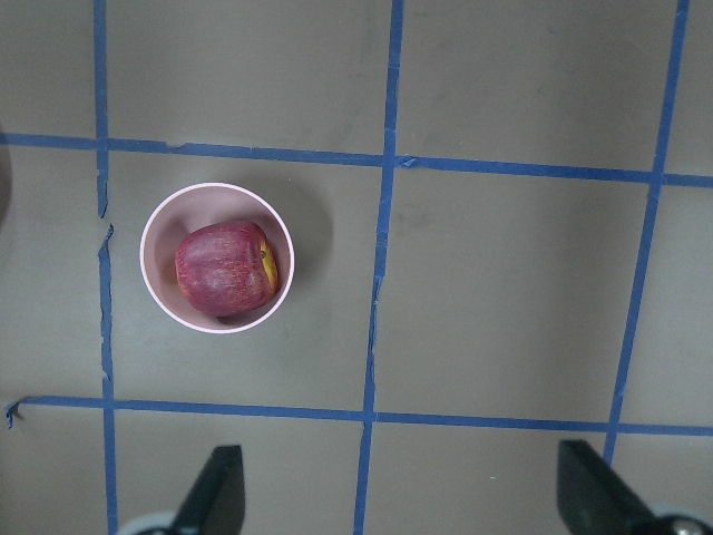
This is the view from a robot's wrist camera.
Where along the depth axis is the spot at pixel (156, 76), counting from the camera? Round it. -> about 43 centimeters
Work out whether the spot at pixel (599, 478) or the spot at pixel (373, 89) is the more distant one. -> the spot at pixel (373, 89)
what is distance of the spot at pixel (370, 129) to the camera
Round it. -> about 44 centimeters
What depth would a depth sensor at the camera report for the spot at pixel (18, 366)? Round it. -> about 47 centimeters
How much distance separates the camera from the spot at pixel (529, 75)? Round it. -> about 43 centimeters
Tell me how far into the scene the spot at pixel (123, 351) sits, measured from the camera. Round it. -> about 47 centimeters
